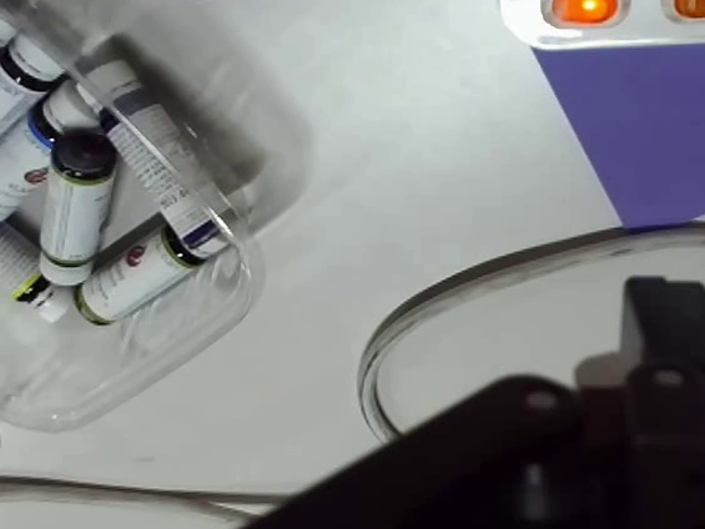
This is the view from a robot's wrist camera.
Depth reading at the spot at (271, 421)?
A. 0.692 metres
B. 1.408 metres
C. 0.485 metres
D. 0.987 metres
C. 0.485 metres
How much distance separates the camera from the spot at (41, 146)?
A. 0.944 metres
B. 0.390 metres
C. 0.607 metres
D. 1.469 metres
B. 0.390 metres
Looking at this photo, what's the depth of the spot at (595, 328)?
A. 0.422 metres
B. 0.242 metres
A. 0.422 metres
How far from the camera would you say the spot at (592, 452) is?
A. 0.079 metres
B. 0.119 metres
B. 0.119 metres
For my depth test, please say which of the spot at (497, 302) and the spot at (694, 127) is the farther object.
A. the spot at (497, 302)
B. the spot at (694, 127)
A. the spot at (497, 302)
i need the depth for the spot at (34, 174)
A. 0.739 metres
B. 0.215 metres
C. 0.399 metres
C. 0.399 metres
